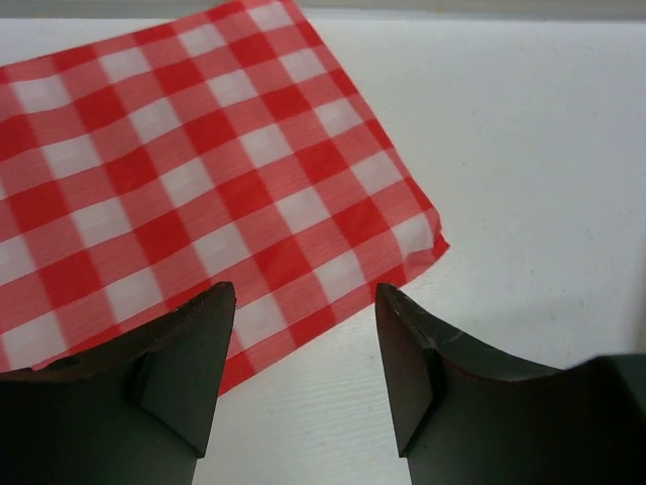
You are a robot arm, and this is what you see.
camera depth of the red-and-white checked cloth at x=203, y=172 (mm):
303
the dinner table at x=545, y=152 depth estimate (mm):
387
camera-to-spot at x=512, y=171 distance (mm):
371
depth to the spot at x=358, y=78 (mm):
365
camera-nearest of the spot at x=626, y=129 and the spot at x=315, y=233:
spot at x=315, y=233
